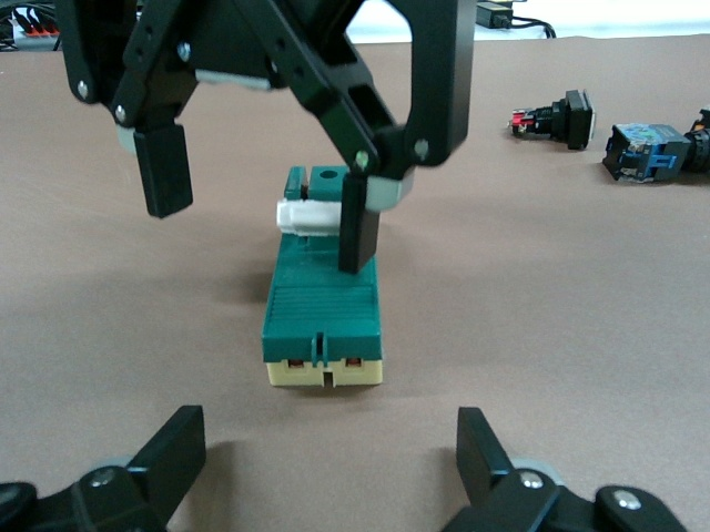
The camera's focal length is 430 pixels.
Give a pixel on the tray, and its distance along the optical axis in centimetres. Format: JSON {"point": null, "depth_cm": null}
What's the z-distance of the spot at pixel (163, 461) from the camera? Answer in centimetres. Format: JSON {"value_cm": 12.1}
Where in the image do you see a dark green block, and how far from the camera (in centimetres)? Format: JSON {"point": [322, 299], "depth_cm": 16.3}
